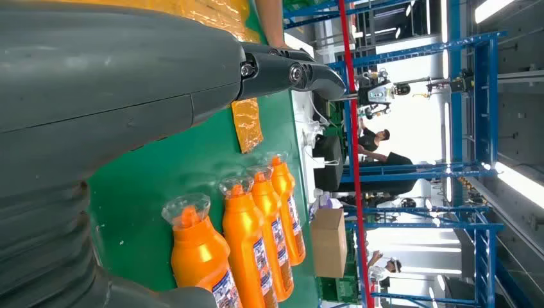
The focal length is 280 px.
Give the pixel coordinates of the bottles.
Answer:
(253, 246)

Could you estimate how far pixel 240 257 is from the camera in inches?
18.89

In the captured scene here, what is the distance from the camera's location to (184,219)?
362 millimetres

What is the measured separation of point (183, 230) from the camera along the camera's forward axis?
14.27 inches

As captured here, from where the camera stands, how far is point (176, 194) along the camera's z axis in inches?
15.91
